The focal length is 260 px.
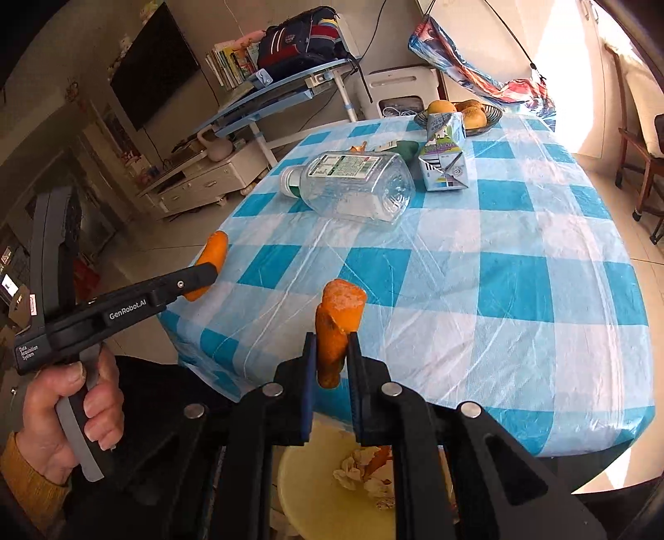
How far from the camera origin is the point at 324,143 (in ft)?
1.426

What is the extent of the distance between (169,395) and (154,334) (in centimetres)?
109.9

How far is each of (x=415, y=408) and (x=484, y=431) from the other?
0.023 meters

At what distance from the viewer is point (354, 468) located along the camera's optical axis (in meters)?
0.385

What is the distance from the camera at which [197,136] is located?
1.285 metres

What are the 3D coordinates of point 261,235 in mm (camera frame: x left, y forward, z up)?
(83, 291, 51)

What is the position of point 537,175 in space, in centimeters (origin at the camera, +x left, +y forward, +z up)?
(-22.0, 19.0, 11.0)

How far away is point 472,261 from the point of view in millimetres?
164

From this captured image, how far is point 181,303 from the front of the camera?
261 mm

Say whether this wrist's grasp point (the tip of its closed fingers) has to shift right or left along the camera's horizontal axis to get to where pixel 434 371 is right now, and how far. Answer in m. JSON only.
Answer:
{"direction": "right", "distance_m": 0.055}

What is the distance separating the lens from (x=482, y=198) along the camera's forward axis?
202 mm

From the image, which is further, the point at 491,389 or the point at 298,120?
the point at 298,120

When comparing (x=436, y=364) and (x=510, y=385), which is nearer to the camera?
(x=510, y=385)

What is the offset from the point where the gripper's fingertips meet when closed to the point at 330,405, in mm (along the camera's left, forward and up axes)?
(2, 10, -39)

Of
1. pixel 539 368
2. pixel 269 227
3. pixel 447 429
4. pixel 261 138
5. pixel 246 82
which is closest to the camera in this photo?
pixel 447 429

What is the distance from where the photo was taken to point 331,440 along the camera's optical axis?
340 millimetres

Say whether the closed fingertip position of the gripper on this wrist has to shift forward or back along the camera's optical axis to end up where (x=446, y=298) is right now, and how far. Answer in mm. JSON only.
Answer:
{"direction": "forward", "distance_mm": 25}

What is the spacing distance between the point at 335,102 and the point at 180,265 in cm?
128.5

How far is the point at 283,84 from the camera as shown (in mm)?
687

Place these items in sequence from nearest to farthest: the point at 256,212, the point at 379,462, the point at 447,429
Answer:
1. the point at 447,429
2. the point at 256,212
3. the point at 379,462

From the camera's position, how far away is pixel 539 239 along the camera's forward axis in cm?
14.8

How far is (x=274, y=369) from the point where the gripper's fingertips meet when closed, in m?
0.060

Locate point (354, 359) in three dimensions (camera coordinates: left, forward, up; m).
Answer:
(-0.008, 0.093, -0.031)

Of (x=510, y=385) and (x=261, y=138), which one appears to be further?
(x=261, y=138)

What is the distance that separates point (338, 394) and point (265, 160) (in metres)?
1.611

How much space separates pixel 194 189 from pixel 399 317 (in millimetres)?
1874

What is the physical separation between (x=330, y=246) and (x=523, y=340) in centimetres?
17.6
